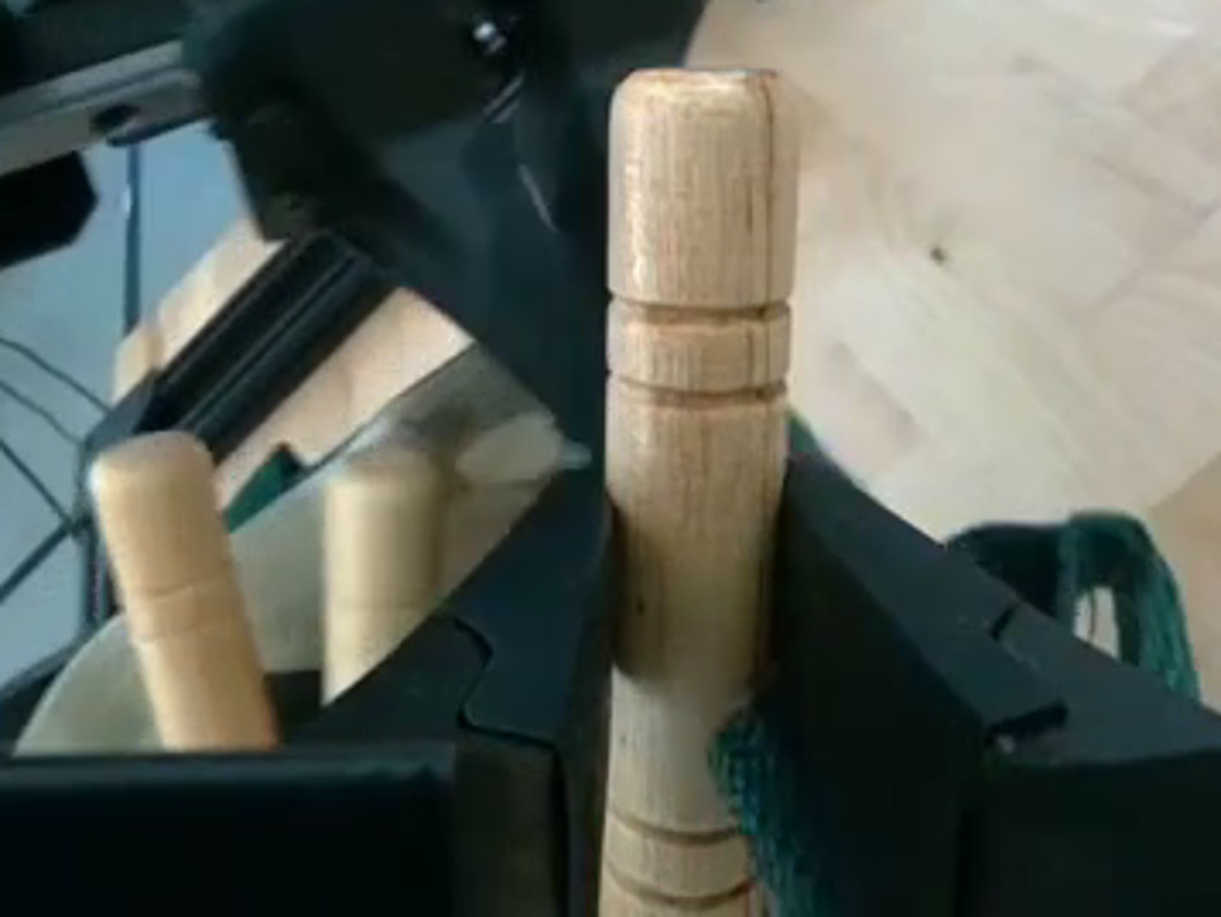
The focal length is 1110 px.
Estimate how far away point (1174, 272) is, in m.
0.25
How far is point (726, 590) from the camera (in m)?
0.09
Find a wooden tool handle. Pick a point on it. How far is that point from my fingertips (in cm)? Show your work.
Where the fingertips would meet: at (676, 506), depth ~ 11.0 cm
Wooden tool handle: at (706, 135), depth ~ 9.0 cm
Forward = object depth - fingertip depth = 9.0 - 11.0 = -2.0 cm
Right of the fingertips ~ 0.1 cm
Down from the fingertips ~ -3.3 cm
Total distance = sqrt(forward**2 + right**2 + down**2) = sqrt((-2.0)**2 + 0.1**2 + (-3.3)**2) = 3.9 cm
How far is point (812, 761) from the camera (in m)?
0.09
